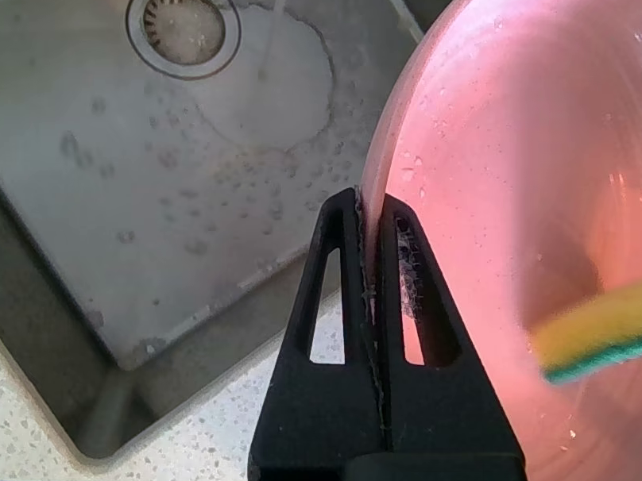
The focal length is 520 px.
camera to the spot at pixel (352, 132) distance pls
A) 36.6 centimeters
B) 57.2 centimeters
B

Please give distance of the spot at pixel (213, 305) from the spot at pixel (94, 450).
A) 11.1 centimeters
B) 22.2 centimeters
B

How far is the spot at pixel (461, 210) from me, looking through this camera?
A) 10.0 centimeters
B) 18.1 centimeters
B

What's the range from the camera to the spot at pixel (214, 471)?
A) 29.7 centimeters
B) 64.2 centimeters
A

